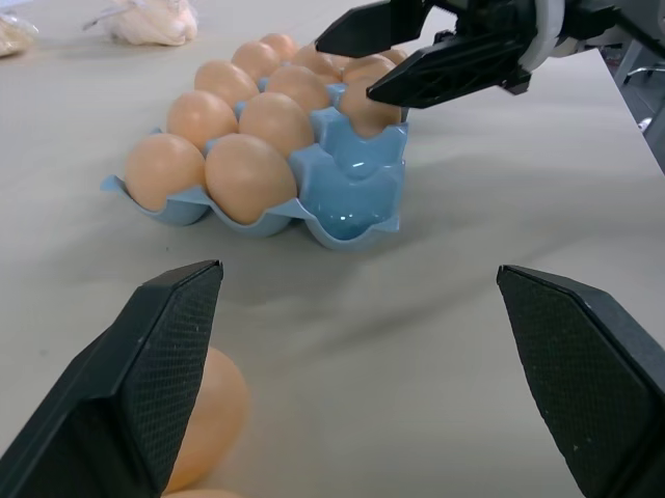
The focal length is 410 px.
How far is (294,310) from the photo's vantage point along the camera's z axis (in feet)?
0.577

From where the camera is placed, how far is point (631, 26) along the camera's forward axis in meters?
0.189

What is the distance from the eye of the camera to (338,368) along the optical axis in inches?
6.07

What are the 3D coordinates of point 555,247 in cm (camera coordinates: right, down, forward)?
(11.8, -0.3, 21.4)

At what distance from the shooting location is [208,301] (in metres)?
0.093

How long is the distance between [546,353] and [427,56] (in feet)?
0.538

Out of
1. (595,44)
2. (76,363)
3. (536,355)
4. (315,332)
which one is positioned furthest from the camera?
(595,44)

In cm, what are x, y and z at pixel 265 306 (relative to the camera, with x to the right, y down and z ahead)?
(-2.8, 2.4, 17.7)

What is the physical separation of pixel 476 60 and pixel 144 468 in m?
0.211

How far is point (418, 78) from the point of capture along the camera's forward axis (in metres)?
0.207

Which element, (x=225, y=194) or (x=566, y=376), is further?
(x=225, y=194)

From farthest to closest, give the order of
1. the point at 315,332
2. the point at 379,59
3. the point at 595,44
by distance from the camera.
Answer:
the point at 379,59, the point at 595,44, the point at 315,332

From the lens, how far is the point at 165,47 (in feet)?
1.529

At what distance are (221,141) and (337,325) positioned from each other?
0.100 m

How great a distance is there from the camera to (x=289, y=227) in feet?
0.716

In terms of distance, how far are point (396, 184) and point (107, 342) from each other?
15.6 cm

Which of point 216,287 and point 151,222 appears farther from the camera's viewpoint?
point 151,222

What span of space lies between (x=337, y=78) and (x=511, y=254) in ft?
0.550

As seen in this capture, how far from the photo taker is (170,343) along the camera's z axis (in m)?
0.071

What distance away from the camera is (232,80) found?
0.252 m

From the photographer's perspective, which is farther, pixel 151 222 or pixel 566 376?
pixel 151 222

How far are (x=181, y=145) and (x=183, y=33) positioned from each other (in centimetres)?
34.1

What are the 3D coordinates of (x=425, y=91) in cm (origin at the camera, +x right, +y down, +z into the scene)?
(5.0, -8.4, 21.3)
